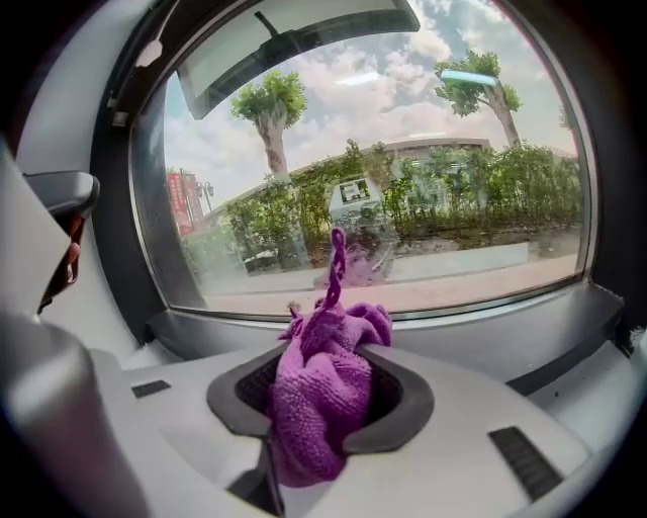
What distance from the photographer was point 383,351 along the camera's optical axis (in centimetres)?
7.7

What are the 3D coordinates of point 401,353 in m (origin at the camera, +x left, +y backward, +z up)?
(-0.043, -0.073, -0.050)

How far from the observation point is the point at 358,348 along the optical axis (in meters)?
0.084

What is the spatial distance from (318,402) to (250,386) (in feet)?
0.108

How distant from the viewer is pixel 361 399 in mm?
61

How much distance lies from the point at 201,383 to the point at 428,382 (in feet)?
0.298

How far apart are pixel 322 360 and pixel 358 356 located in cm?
2.0

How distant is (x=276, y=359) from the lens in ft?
0.248

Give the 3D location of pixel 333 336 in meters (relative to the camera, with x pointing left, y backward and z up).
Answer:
(-0.005, -0.086, -0.044)

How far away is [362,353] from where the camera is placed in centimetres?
7.8

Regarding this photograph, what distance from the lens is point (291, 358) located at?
0.075 m

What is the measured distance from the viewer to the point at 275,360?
75 mm

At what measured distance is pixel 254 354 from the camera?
73 mm

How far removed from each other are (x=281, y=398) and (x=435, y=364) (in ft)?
0.250

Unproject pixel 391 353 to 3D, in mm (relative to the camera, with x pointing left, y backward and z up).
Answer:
(-37, -74, -50)

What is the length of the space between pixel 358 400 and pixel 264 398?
1.97 inches

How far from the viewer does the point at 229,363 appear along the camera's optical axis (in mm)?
60
